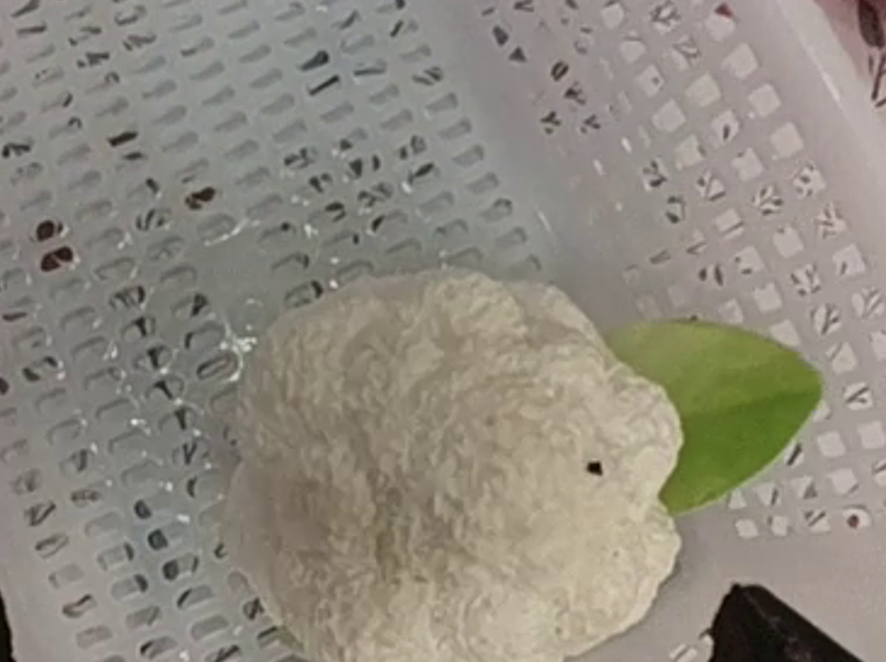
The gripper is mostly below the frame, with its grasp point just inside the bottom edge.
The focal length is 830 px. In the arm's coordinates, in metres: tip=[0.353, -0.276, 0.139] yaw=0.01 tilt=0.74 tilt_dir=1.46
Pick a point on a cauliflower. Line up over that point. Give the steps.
Cauliflower: at (450, 524)
Where the gripper would land: (325, 574)
Offset right in the image: about 0.023 m
Offset up in the image: about 0.011 m
Image right, in the arm's axes = (cos(yaw), sin(yaw)) = (cos(0.01), sin(0.01)) = (1.000, 0.010)
Image up, in the arm's axes = (-sin(yaw), cos(yaw)) = (-0.010, 1.000)
Move = offset right * image right + offset up * image up = 0.023 * (1.000, 0.010) + 0.011 * (-0.010, 1.000) = (0.023, 0.011) m
Target = tip + move = (0.353, -0.276) + (0.023, 0.011) = (0.376, -0.265) m
Length of the move = sqrt(0.023^2 + 0.011^2) = 0.025 m
Lined up to begin with (within 0.02 m)? 0.025 >= 0.02, so no
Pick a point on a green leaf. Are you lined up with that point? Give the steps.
Green leaf: at (741, 391)
Where the gripper would land: (325, 574)
Offset right in the image: about 0.099 m
Offset up in the image: about 0.037 m
Image right, in the arm's axes = (cos(yaw), sin(yaw)) = (cos(0.01), sin(0.01)) = (1.000, 0.010)
Image up, in the arm's axes = (-sin(yaw), cos(yaw)) = (-0.010, 1.000)
Move = offset right * image right + offset up * image up = 0.099 * (1.000, 0.010) + 0.037 * (-0.010, 1.000) = (0.099, 0.038) m
Target = tip + move = (0.353, -0.276) + (0.099, 0.038) = (0.452, -0.238) m
Length of the move = sqrt(0.099^2 + 0.038^2) = 0.106 m
Lined up (within 0.02 m)? 0.106 >= 0.02, so no
